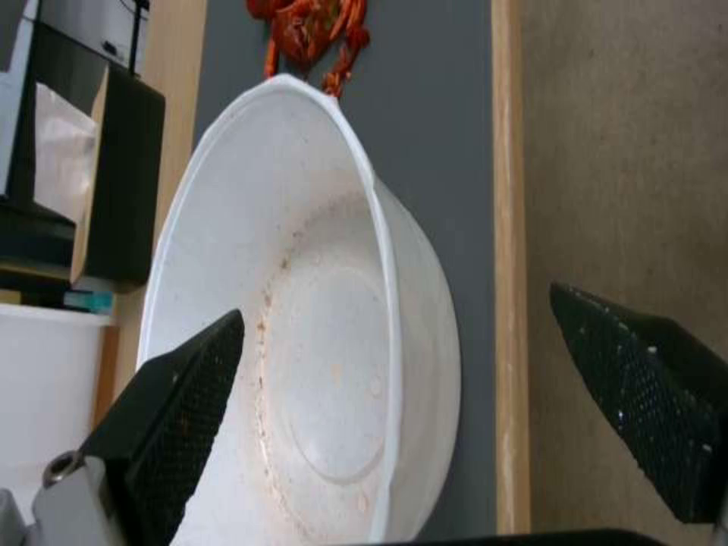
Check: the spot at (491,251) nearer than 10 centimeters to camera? No.
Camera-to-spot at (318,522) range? About 27.5 centimeters from the camera.
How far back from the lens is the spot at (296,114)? Roughly 24.6 centimeters.
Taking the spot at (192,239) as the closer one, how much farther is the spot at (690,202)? Depth difference is 43.5 centimeters.
